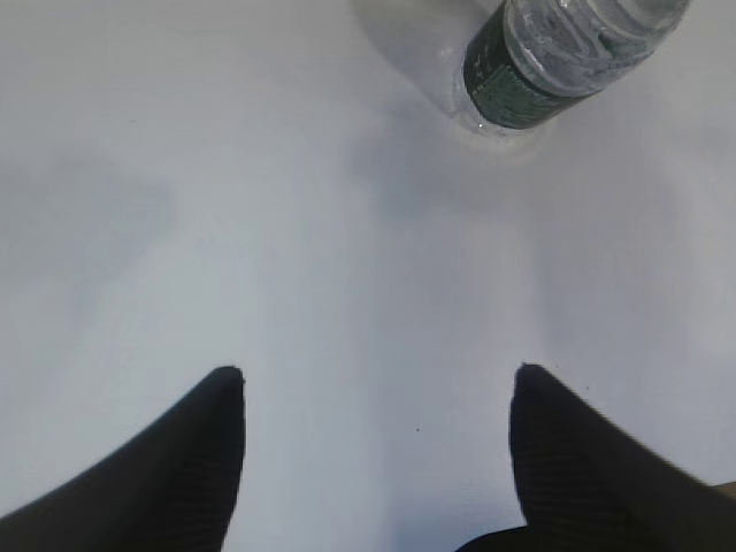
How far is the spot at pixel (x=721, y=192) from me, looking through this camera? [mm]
About 332 mm.
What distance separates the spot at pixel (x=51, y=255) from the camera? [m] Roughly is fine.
About 0.27 m.
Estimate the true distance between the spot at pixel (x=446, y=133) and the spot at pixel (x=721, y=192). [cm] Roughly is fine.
About 17 cm.
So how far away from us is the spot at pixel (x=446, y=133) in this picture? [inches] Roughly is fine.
About 12 in.
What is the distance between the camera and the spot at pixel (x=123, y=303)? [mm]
About 280 mm.
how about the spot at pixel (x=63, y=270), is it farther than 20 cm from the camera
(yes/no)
Yes.
